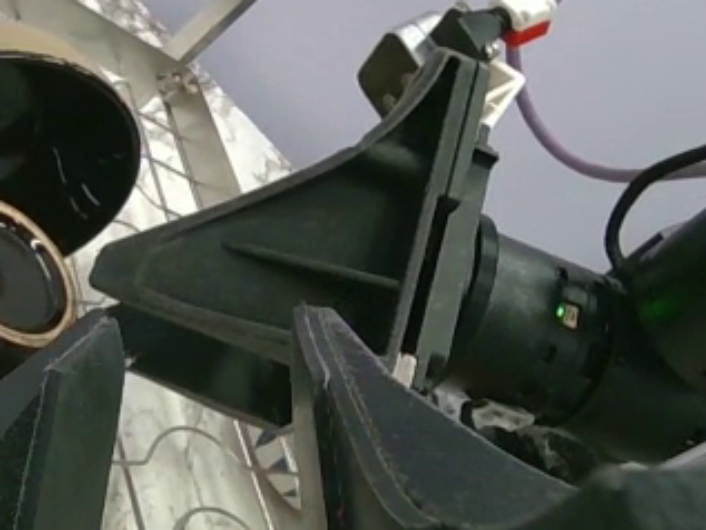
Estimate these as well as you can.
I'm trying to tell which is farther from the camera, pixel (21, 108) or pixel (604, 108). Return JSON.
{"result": "pixel (604, 108)"}
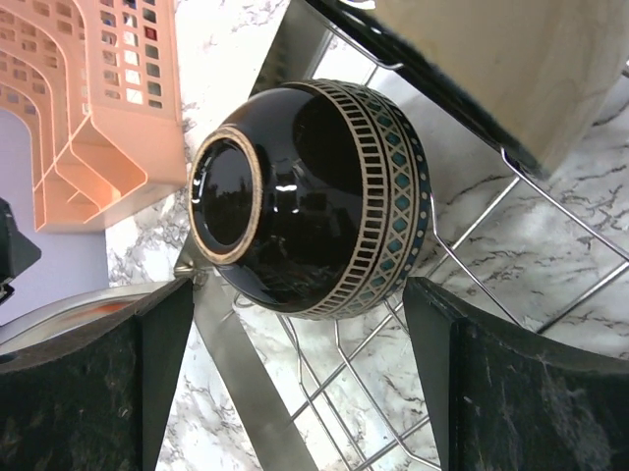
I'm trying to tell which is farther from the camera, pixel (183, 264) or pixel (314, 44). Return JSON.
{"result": "pixel (183, 264)"}
